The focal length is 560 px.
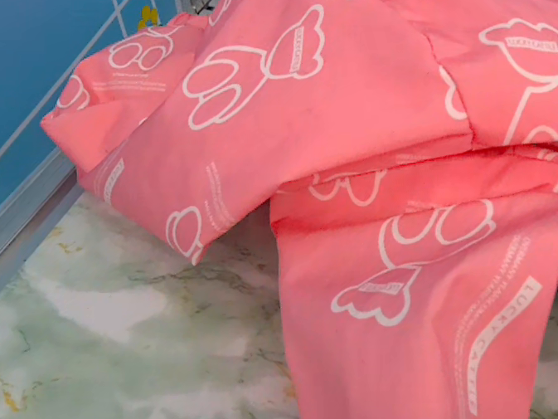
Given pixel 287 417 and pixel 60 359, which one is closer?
pixel 287 417

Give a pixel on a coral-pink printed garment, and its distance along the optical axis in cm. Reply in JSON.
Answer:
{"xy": [419, 150], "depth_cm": 20.3}

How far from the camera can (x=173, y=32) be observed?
376mm

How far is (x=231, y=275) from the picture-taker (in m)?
0.288

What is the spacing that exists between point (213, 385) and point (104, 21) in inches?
12.30

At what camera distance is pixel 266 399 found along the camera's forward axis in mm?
241

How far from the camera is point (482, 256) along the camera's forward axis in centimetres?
15.3

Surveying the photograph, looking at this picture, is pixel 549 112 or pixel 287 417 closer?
pixel 549 112

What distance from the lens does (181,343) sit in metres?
0.263

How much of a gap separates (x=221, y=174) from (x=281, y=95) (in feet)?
0.120

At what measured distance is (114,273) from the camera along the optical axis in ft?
0.961

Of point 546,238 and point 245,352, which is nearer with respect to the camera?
point 546,238

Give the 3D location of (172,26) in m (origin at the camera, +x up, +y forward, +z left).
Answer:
(0.113, 0.382, 0.067)

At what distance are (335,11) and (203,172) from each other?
7.9cm

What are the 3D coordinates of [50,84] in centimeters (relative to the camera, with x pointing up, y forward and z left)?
(8.2, 41.5, 15.7)

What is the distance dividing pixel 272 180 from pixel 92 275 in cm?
13.2

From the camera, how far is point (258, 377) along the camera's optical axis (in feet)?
0.816

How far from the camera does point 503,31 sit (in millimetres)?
192
